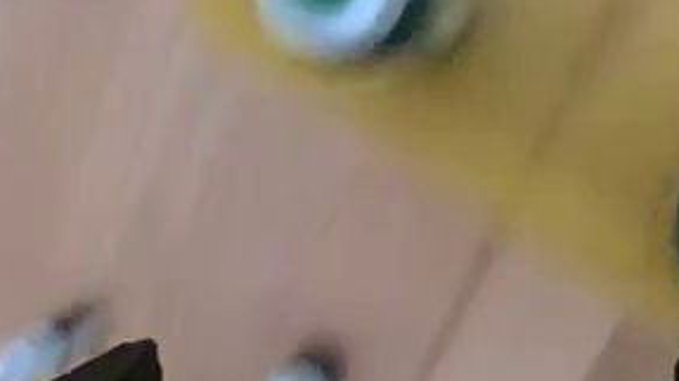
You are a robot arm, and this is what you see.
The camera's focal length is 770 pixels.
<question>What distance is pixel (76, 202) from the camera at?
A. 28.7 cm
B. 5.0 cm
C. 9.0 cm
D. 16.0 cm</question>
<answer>A.</answer>
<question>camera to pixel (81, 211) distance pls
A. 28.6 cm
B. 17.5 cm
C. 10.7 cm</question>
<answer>A.</answer>
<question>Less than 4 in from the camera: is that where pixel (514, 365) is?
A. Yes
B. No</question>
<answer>B.</answer>
